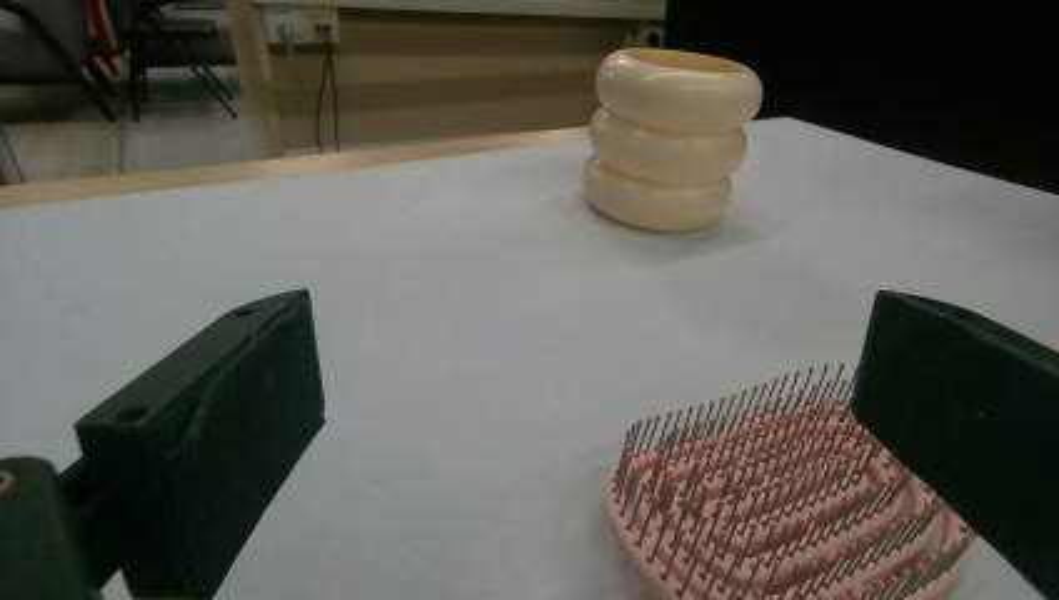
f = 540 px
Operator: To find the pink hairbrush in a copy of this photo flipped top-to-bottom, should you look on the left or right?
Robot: Right
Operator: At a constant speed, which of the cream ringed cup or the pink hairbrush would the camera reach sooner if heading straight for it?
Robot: The pink hairbrush
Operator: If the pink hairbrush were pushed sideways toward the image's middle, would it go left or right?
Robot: Left
